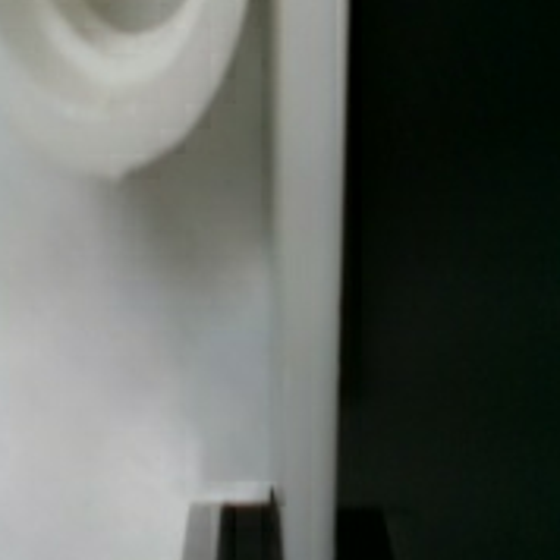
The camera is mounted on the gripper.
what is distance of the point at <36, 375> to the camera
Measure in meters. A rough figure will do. The camera is 0.09 m from the point at <36, 375>.
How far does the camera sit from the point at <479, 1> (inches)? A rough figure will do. The camera is 3 in from the point at <479, 1>.
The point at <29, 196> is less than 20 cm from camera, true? yes
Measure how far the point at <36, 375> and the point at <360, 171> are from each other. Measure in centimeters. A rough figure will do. About 6 cm.
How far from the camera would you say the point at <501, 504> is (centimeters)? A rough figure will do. I'd say 11 cm.
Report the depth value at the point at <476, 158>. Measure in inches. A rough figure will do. Close to 4 in.
